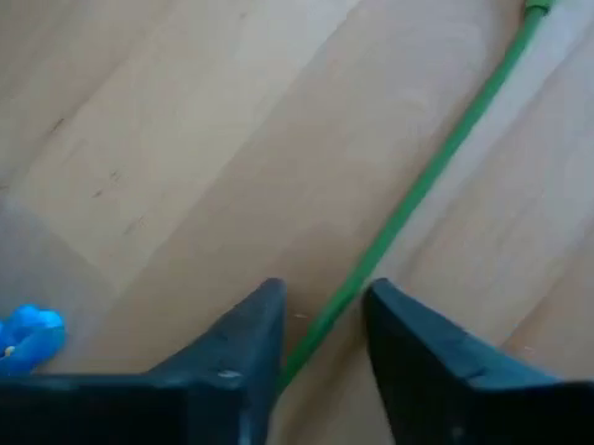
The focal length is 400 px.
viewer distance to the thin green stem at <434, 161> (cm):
9.9
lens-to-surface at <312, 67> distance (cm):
10.3
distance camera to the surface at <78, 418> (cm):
3.5
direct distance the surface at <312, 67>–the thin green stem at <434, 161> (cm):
3.9
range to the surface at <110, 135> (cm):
10.2
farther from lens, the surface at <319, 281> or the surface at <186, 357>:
surface at <319, 281>
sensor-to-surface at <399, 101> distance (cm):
10.2
